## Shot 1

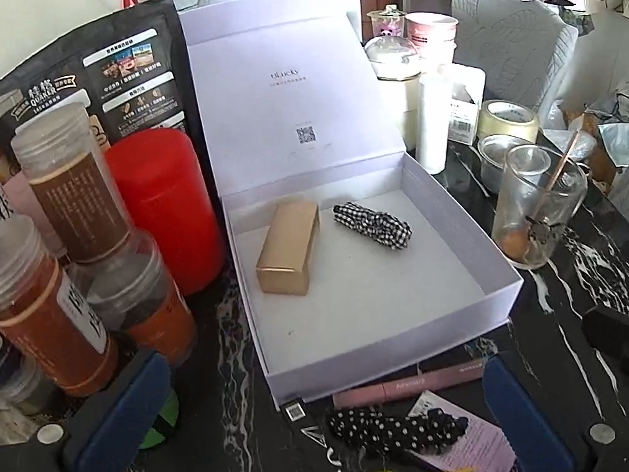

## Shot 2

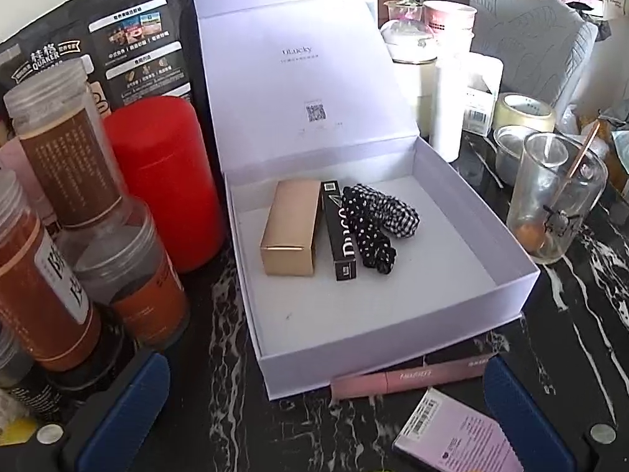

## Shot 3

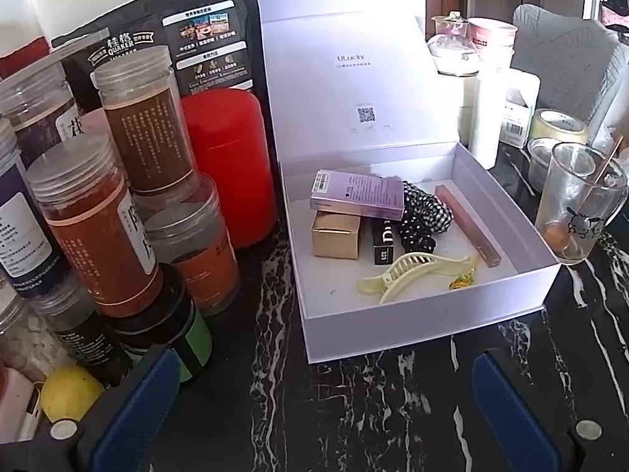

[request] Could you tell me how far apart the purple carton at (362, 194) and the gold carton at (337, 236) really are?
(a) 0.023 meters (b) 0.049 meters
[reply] (b)
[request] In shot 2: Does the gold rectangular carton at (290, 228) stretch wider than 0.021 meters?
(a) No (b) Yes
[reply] (b)
